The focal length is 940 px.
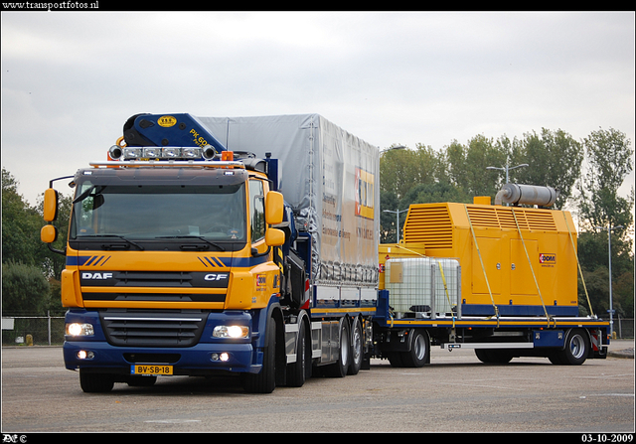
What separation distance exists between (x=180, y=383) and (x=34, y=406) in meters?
5.01

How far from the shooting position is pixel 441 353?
37250mm

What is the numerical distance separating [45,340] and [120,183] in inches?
1291

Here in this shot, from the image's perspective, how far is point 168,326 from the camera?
13.3 m

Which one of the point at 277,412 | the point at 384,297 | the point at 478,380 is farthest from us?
the point at 384,297

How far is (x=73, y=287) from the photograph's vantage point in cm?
1340

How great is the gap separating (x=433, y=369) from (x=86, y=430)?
14813mm

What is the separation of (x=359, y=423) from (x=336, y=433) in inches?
38.7

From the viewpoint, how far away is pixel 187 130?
51.1 ft

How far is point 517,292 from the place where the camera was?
87.5ft

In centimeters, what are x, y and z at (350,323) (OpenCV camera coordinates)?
(69, 216, 2005)

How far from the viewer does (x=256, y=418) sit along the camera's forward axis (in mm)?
10898

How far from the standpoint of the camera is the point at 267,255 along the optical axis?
14.3m

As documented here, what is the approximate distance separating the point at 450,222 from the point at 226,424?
53.2 ft

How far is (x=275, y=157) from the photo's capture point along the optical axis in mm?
17141

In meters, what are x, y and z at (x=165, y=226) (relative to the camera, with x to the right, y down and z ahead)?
(-2.16, 0.07, 13.35)

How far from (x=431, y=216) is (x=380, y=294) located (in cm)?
344

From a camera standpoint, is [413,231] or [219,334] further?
[413,231]

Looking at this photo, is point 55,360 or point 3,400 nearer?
point 3,400

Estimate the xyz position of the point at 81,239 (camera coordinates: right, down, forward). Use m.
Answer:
(-3.36, 0.25, 13.43)

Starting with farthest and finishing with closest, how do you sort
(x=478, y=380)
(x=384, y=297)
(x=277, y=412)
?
1. (x=384, y=297)
2. (x=478, y=380)
3. (x=277, y=412)

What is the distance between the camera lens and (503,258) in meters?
26.5

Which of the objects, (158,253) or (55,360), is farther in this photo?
(55,360)
